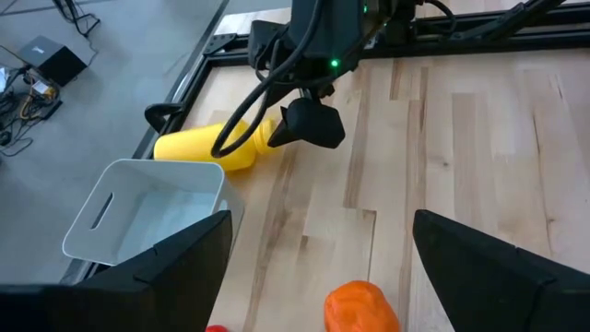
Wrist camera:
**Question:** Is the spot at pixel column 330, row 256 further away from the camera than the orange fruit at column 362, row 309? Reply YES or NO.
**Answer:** YES.

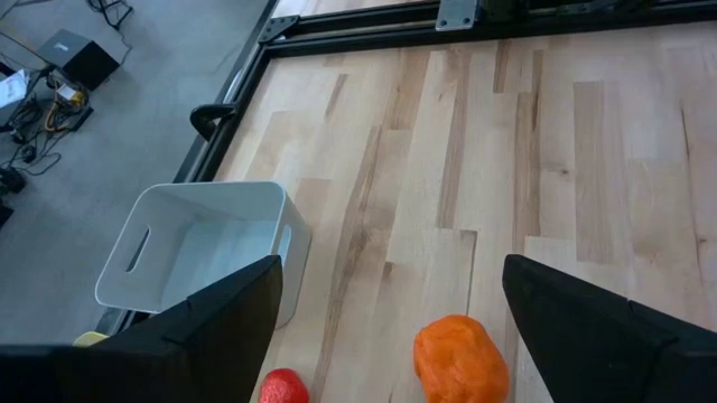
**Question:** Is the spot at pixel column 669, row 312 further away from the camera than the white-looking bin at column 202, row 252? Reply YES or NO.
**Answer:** NO.

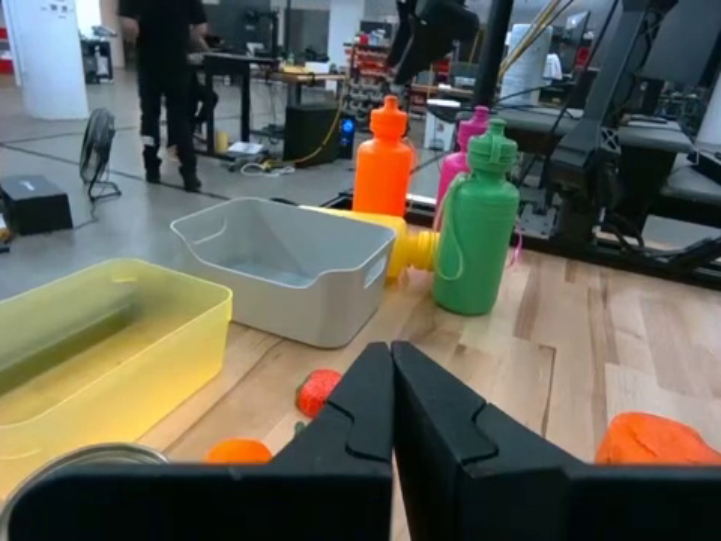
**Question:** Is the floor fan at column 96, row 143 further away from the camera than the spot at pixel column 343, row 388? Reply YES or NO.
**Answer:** YES.

